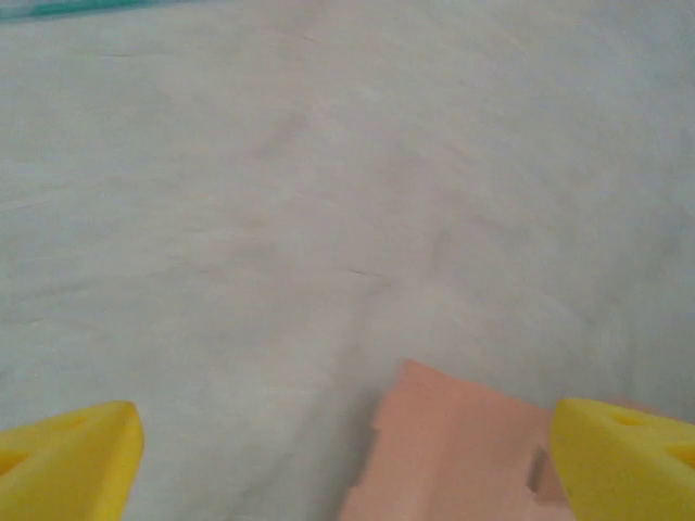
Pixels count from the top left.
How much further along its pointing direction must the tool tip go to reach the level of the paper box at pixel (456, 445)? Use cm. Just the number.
9.3
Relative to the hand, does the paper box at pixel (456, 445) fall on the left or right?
right
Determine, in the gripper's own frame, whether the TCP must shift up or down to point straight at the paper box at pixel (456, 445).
down
